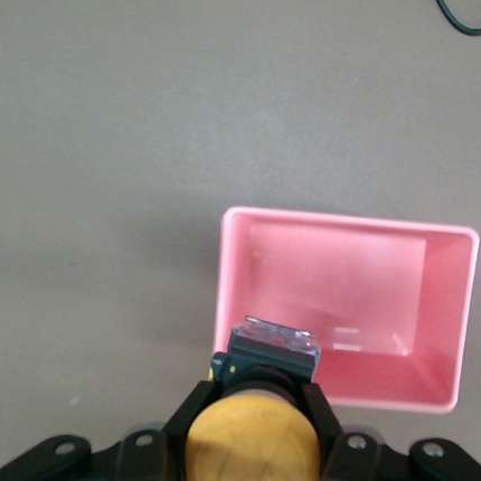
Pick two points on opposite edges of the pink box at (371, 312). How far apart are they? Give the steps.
Actual span ≈ 14.4 cm
Edge pixels: (217, 298), (467, 321)
Span in the image = √((467 − 217)² + (321 − 298)²) = 251 px
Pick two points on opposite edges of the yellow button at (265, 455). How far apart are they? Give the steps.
Actual span ≈ 3.7 cm
Edge pixels: (186, 455), (319, 455)
Span in the image = 319 − 186 = 133 px
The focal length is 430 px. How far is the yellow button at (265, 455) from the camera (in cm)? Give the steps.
Distance from the camera = focal length × actual span / span in the image = 430 × 3.7 / 133 = 12.0 cm
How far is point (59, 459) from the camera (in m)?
0.104
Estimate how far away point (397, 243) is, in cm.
31.0
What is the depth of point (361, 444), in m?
0.114
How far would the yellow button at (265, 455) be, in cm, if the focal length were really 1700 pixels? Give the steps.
Distance from the camera = focal length × actual span / span in the image = 1700 × 3.7 / 133 = 47.3 cm
